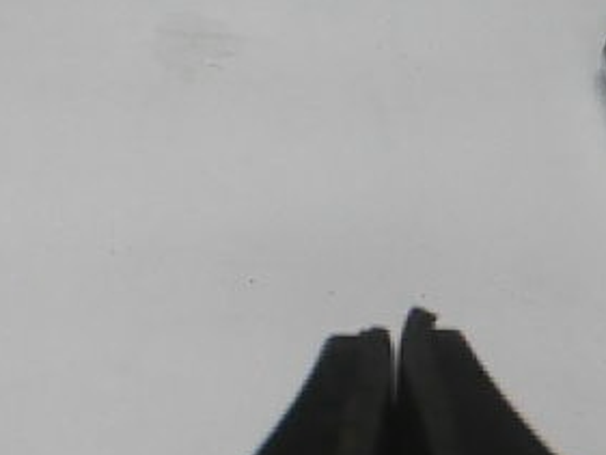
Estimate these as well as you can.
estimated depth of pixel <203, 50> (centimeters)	49
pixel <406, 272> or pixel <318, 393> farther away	pixel <406, 272>
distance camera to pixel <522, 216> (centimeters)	43
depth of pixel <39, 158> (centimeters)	44
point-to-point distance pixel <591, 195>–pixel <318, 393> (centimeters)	36
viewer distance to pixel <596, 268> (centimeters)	42
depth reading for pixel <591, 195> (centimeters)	44
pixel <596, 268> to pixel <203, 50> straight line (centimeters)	20
